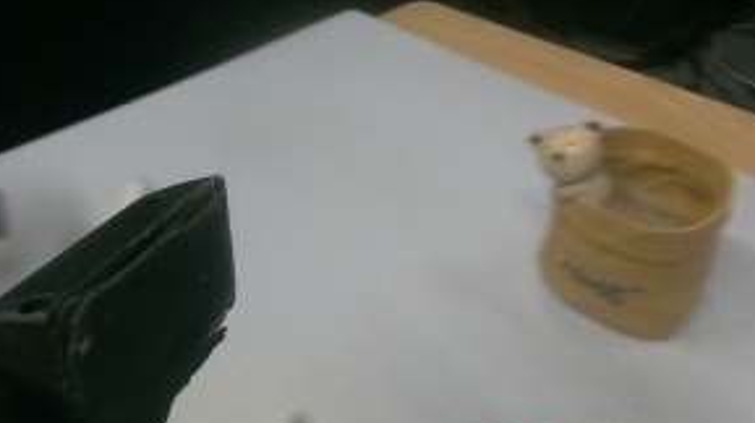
If a spotlight crossed the photo starting at the left edge, would it light the tan fabric pot @ (628, 249) before or after lighting the centre?
After.

Sliding the camera sideways to centre the tan fabric pot @ (628, 249), which way should it move, right or left?
Right.

